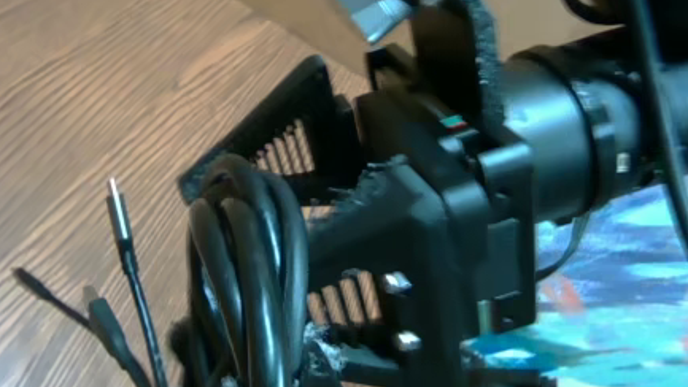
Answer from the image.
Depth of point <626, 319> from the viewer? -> 1057 mm.
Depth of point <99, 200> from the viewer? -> 471 mm.
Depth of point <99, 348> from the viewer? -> 395 mm.
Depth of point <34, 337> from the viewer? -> 375 mm.
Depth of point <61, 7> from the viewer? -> 600 mm.
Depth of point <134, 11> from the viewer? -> 663 mm.
